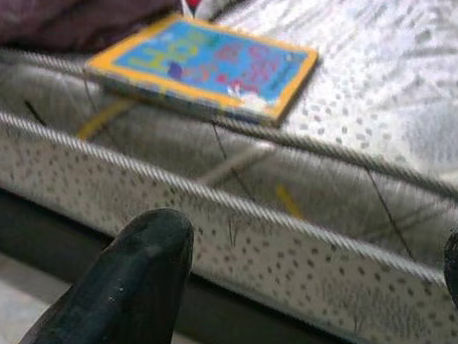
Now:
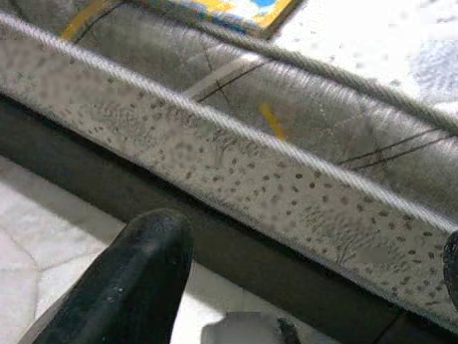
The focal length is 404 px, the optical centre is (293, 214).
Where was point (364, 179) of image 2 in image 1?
[381, 250]
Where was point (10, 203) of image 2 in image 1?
[4, 300]
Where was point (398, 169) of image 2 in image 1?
[414, 238]
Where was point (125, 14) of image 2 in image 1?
[142, 114]
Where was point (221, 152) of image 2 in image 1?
[234, 233]
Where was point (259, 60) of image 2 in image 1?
[272, 147]
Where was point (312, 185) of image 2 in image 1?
[328, 259]
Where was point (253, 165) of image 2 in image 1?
[267, 243]
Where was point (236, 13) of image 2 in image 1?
[247, 107]
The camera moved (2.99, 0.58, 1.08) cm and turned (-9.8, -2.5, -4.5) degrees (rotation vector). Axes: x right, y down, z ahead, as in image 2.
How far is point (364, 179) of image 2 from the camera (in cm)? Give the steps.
In image 1: (381, 250)
Lens distortion: small
With the camera's turn undone = (381, 250) rotated by (9.8, 2.5, 4.5) degrees = (399, 188)
Disparity in x = 399 − 364 = 35 px
Pixels from centre = 399 − 293 = 106 px
Depth = (focal length × move right − pixels from centre × move ahead) / disparity = (404 × 2.99 − 106 × 1.08) / 35 = (1207.96 − 114.48) / 35 = 1093.48 / 35 = 31.2 cm
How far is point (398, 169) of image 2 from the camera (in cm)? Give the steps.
In image 1: (414, 238)
Lens distortion: small
With the camera's turn undone = (414, 238) rotated by (9.8, 2.5, 4.5) degrees = (434, 179)
Disparity in x = 434 − 398 = 36 px
Pixels from centre = 434 − 293 = 141 px
Depth = (focal length × move right − pixels from centre × move ahead) / disparity = (404 × 2.99 − 141 × 1.08) / 36 = (1207.96 − 152.28) / 36 = 1055.68 / 36 = 29.3 cm
